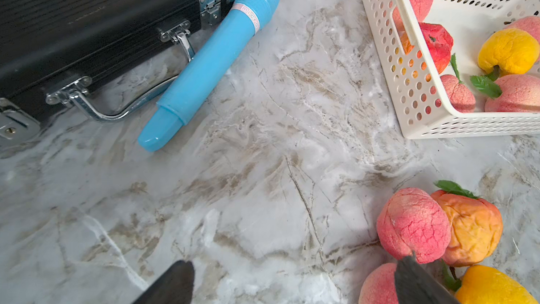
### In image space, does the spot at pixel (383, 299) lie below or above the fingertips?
below

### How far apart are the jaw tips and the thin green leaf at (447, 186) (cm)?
23.6 cm

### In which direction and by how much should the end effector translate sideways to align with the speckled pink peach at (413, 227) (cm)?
right: 10.3 cm

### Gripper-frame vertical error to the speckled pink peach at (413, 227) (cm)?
down: 7.6 cm

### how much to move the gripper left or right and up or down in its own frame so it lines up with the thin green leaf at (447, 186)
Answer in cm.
right: 16.5 cm, down: 7.9 cm

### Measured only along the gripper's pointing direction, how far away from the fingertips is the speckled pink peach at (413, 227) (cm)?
9.2 cm

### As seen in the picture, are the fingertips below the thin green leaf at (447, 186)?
yes

